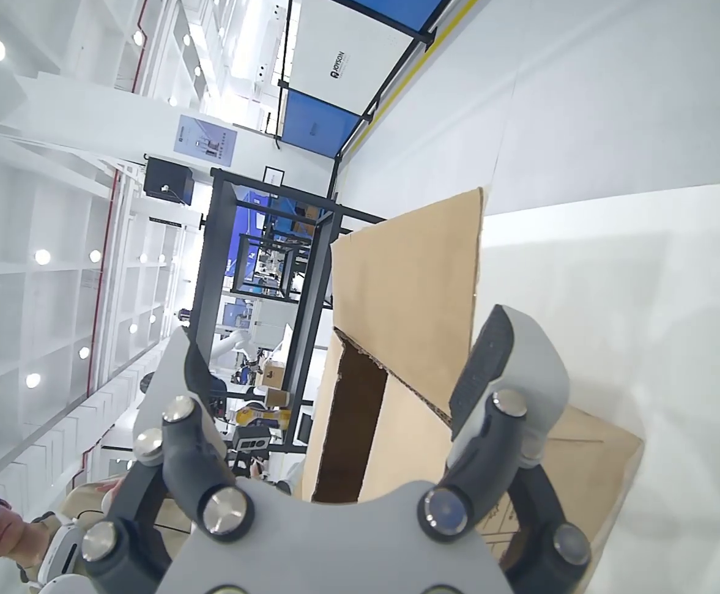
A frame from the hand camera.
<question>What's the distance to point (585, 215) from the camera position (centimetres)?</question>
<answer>27.4 cm</answer>
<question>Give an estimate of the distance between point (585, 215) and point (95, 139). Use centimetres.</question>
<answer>425.9 cm</answer>
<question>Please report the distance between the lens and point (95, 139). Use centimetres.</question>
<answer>287.6 cm</answer>
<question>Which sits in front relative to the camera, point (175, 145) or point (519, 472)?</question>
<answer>Point (519, 472)</answer>
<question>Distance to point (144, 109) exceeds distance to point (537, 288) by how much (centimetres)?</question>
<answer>256.9 cm</answer>
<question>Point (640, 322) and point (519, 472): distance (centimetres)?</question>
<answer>22.4 cm</answer>
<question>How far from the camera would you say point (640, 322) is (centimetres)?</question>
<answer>21.8 cm</answer>
